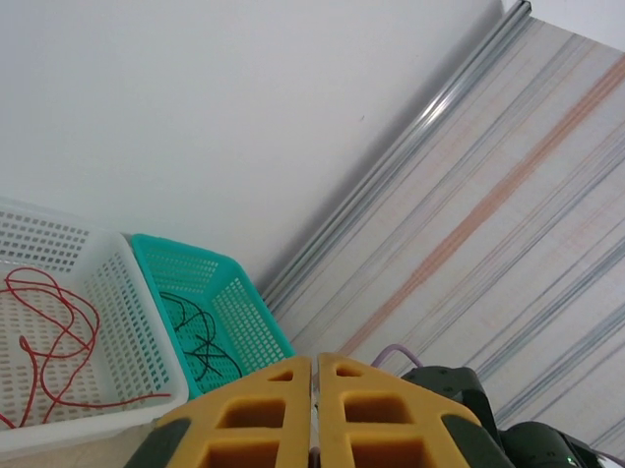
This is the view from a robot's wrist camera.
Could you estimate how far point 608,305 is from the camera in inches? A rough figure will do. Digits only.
26

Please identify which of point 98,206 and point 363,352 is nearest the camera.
point 98,206

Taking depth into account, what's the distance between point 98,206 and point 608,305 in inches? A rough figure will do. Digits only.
36

